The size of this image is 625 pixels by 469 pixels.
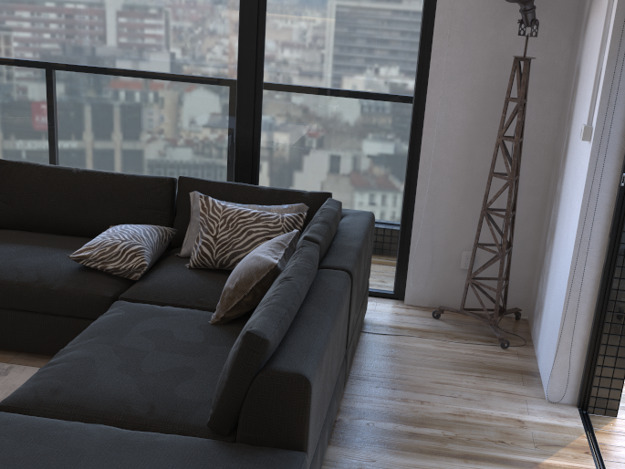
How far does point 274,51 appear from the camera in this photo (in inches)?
172

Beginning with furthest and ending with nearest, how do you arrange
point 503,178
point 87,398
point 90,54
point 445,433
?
point 90,54 → point 503,178 → point 445,433 → point 87,398

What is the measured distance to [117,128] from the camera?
15.1 feet

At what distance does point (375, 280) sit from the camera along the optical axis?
4.61 metres

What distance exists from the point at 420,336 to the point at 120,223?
161 centimetres

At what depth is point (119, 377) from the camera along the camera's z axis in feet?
8.74

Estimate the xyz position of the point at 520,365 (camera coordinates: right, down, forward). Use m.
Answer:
(1.00, 0.63, 3.83)

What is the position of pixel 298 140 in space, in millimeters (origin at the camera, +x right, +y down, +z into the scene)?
(-73, -510, 4462)

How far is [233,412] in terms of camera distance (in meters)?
2.38

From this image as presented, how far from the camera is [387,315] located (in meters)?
4.35

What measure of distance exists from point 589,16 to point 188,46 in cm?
207

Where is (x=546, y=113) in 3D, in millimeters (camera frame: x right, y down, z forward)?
(1195, -618, 4122)

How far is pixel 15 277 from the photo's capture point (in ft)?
11.6

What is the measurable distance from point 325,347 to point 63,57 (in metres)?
2.77

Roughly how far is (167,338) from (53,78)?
2242 mm

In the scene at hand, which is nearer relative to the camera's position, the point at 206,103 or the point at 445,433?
the point at 445,433

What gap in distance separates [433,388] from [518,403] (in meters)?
0.37

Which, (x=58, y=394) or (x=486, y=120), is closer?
(x=58, y=394)

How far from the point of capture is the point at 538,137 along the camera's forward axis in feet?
13.7

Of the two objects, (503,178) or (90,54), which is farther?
(90,54)

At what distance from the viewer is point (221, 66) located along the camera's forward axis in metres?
4.43

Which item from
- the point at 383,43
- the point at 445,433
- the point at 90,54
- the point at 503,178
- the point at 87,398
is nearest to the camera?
the point at 87,398

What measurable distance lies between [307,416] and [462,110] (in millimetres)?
2324
